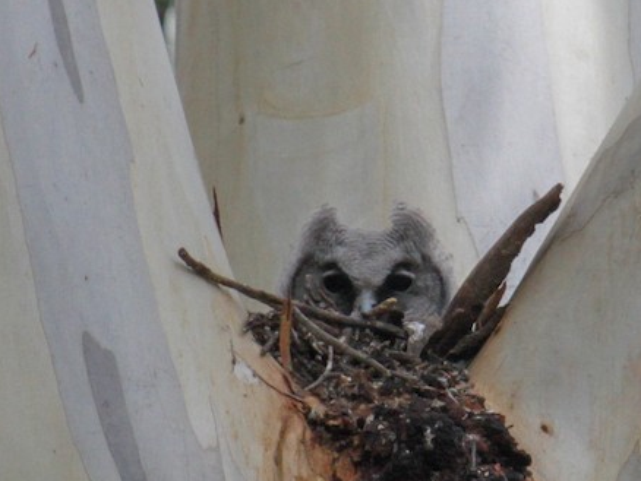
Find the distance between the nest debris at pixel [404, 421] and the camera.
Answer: The range from the camera to the nest debris at pixel [404, 421] is 2.19 m.
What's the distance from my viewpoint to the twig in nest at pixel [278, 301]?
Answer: The twig in nest at pixel [278, 301] has a depth from the camera of 2.30 m.
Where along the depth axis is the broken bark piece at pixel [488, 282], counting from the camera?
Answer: The broken bark piece at pixel [488, 282] is at a depth of 2.34 m.
